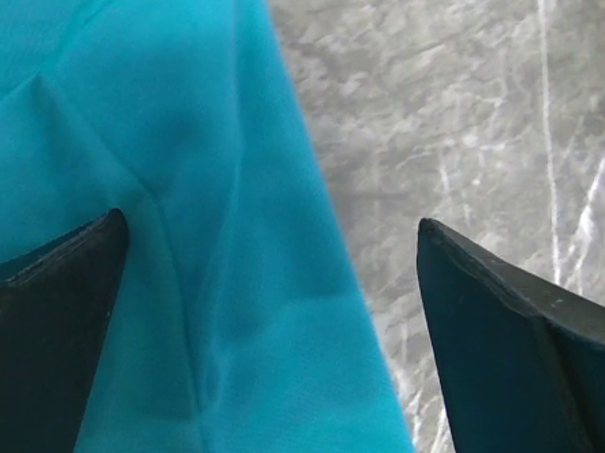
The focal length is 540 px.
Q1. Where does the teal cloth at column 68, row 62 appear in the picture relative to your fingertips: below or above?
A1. Above

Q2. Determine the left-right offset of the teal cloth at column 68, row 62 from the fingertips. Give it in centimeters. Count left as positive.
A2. 5.7

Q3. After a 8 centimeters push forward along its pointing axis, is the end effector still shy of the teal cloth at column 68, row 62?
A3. Nope

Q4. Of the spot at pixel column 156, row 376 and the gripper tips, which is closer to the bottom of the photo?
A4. The spot at pixel column 156, row 376

